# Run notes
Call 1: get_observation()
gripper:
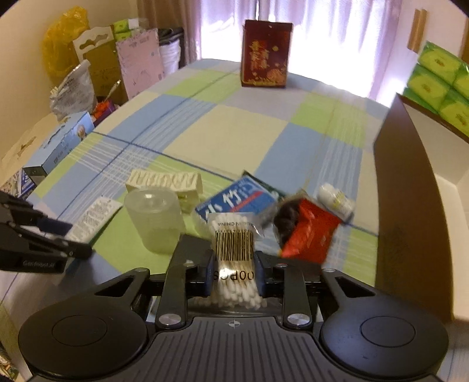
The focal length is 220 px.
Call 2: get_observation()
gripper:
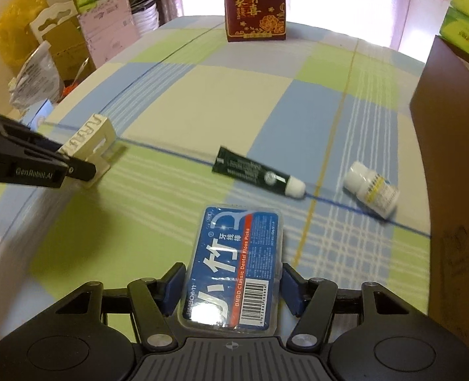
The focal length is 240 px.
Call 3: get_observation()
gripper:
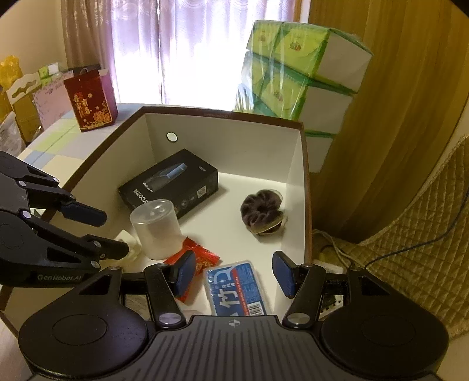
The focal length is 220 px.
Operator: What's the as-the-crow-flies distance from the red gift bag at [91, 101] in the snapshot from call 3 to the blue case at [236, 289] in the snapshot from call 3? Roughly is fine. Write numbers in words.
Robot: fifty-three centimetres
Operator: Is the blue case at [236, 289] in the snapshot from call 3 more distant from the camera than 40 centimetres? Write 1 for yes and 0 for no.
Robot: 0
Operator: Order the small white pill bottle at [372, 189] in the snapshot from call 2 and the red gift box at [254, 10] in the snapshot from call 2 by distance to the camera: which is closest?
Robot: the small white pill bottle
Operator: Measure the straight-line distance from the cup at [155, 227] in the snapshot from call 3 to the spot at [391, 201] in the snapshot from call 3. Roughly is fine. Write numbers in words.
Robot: seventy-four centimetres
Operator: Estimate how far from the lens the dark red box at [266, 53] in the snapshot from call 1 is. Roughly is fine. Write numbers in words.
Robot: thirty-eight centimetres
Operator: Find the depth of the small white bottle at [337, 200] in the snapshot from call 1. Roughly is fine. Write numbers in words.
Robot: twenty-four centimetres
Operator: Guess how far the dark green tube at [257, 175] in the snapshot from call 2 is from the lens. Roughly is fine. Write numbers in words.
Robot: twenty centimetres
